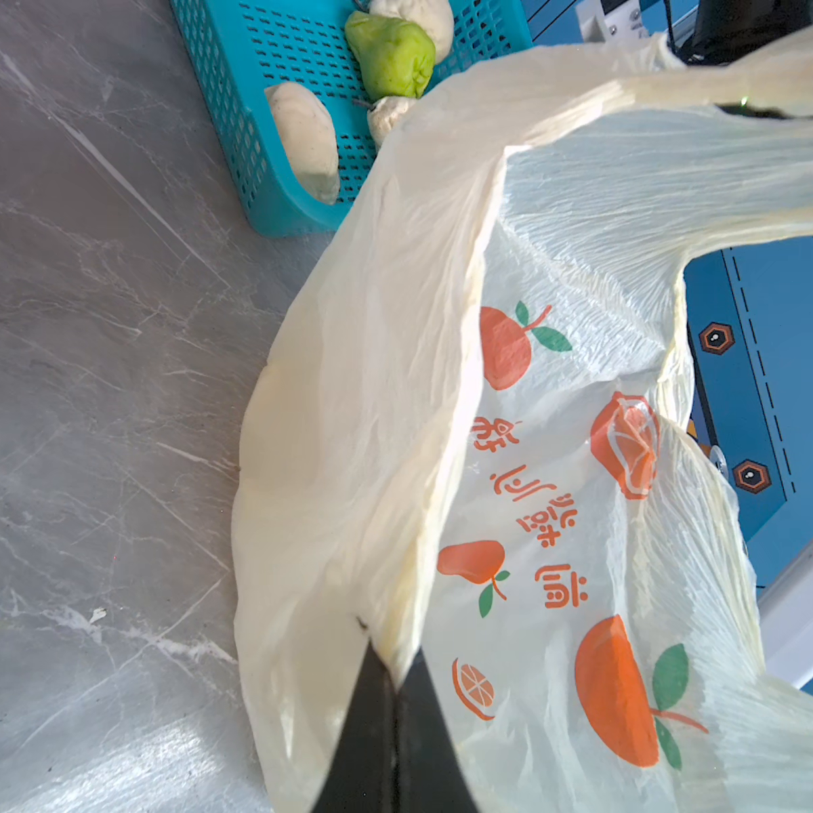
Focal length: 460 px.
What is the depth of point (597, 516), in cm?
24.7
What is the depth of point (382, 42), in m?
0.413
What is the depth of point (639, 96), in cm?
10.1
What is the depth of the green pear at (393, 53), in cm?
43.1
